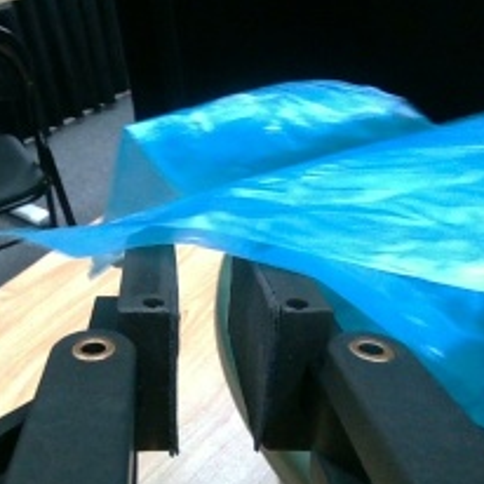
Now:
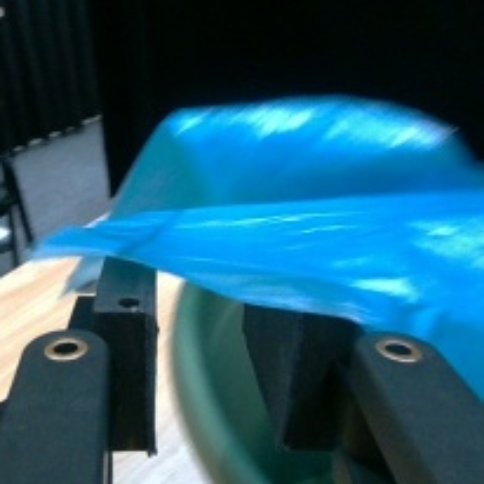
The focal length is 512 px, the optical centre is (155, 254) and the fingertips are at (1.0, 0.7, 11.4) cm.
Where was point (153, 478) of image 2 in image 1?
[205, 449]
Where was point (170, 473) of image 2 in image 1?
[222, 443]
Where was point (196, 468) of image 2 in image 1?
[246, 438]
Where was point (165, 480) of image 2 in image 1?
[217, 451]
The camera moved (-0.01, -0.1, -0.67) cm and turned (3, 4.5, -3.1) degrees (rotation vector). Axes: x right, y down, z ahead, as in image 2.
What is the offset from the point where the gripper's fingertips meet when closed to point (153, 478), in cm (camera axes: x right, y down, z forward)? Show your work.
Match in image 1: (205, 449)
Lens distortion: small
Corrected for the turn = (205, 449) rotated by (-3, -4.5, 3.1) degrees = (154, 481)
Shift in y = 481 − 478 = 3 px, too small to triangulate
Depth by eye ≈ 34.0 cm
Right of the camera = (x − centre x) × depth ÷ focal length = (153 − 155) × 34.0 ÷ 512 = -0.1 cm
Down from the camera = (y − centre y) × depth ÷ focal length = (478 − 254) × 34.0 ÷ 512 = 14.9 cm
Offset = (right, down, depth) − fingertips = (-0.1, 14.9, 34.0) − (1.0, 0.7, 11.4) = (-1.1, 14.2, 22.6) cm
Would closing now pinch that exact spot? no
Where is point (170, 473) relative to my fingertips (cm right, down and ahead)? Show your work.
Match in image 1: (222, 443)
Lens distortion: small
Corrected for the turn = (222, 443) rotated by (-3, -4.5, 3.1) degrees = (171, 475)
Shift in y = 475 − 473 = 2 px, too small to triangulate
Depth by eye ≈ 34.2 cm
Right of the camera = (x − centre x) × depth ÷ focal length = (170 − 155) × 34.2 ÷ 512 = 1.0 cm
Down from the camera = (y − centre y) × depth ÷ focal length = (473 − 254) × 34.2 ÷ 512 = 14.6 cm
Offset = (right, down, depth) − fingertips = (1.0, 14.6, 34.2) − (1.0, 0.7, 11.4) = (0.0, 13.9, 22.8) cm
Would closing now pinch that exact spot? no
